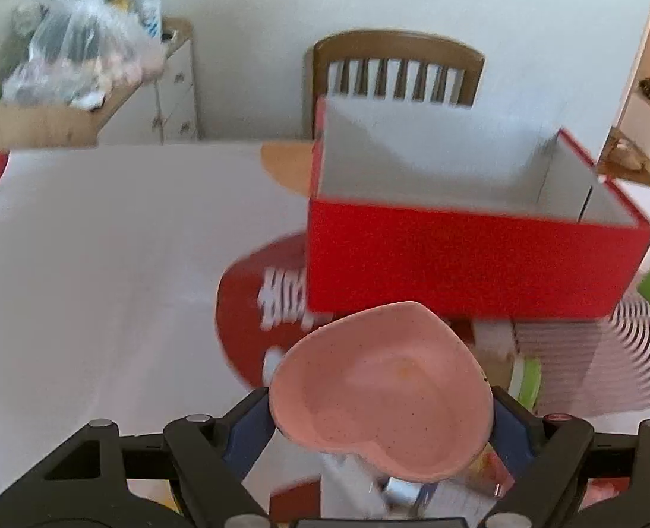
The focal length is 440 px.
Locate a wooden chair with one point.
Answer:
(396,65)

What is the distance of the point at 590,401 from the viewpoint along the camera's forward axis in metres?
0.299

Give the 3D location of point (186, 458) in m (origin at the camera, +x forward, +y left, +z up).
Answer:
(0.080, 0.028, -0.038)

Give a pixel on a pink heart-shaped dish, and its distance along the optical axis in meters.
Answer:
[383, 391], 0.139 meters

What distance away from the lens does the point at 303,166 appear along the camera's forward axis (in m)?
0.526

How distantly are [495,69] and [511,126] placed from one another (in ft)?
2.606

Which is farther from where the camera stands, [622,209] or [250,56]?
[250,56]

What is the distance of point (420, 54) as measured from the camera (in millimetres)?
1044

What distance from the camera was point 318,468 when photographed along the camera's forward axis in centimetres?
26.2

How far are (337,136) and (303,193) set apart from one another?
0.073 m

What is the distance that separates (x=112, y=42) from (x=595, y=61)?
4.070 feet

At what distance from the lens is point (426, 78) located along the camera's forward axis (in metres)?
1.120

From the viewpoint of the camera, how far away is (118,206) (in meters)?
0.460

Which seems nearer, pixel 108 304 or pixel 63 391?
pixel 63 391

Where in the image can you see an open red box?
[466, 261]

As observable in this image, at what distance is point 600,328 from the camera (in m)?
0.353

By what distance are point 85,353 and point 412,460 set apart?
0.986 feet

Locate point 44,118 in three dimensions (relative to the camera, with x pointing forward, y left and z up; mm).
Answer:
(543, 425, 219)

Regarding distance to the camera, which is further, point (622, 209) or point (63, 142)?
point (63, 142)

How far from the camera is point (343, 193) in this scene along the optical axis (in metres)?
0.491
